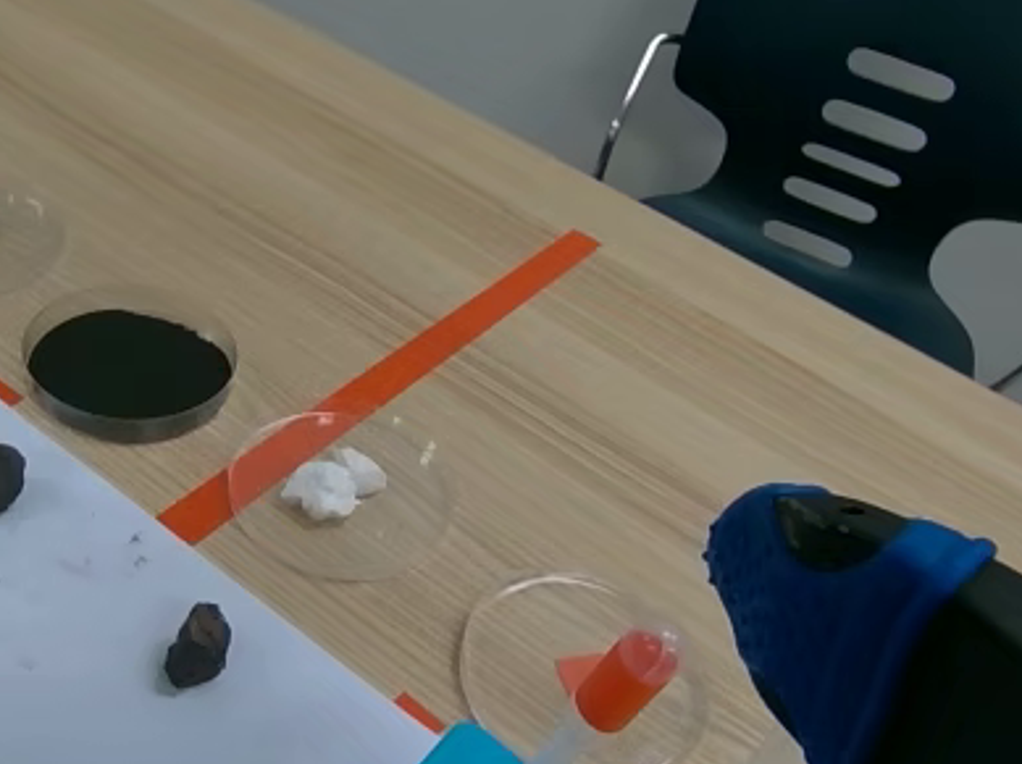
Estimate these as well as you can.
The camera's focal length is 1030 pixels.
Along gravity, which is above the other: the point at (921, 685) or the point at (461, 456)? point at (921, 685)
